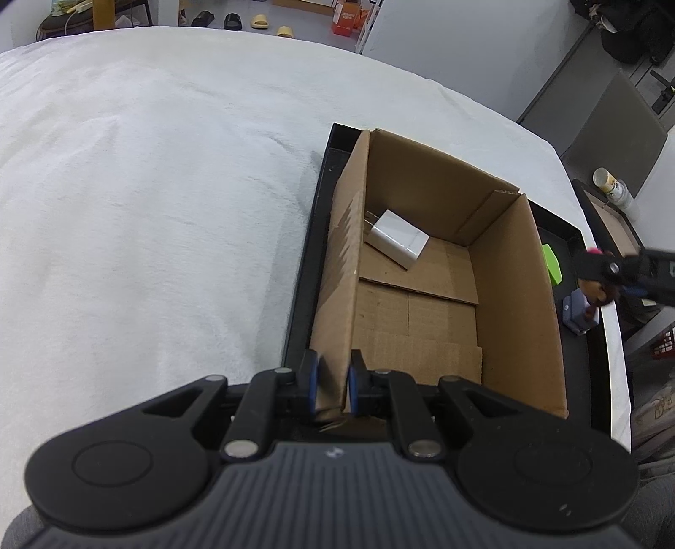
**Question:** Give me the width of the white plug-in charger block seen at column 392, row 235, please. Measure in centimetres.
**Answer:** It measures about 4.6 centimetres.

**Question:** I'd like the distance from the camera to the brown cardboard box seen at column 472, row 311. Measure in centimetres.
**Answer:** 27.8 centimetres from the camera.

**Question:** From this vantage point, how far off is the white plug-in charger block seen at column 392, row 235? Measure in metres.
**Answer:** Looks like 0.263 metres.

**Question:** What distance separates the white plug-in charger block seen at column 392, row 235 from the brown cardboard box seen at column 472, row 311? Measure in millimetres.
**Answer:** Just about 107 millimetres.

